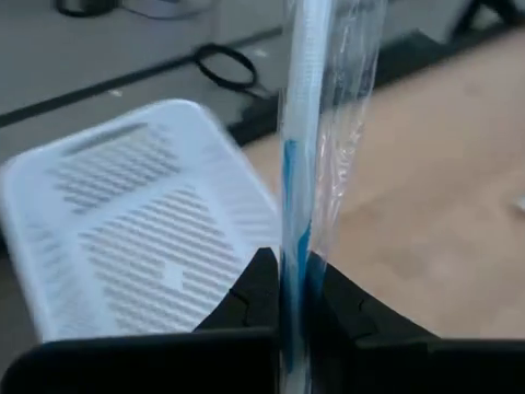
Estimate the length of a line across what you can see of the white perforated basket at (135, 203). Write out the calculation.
Real span ≈ 15.2 cm
Opposite edges: (17, 273), (262, 184)
Apparent span = √((262 − 17)² + (273 − 184)²) = 261 px
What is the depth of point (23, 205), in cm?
23.4
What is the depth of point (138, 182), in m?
0.311
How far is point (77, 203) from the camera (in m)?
0.289
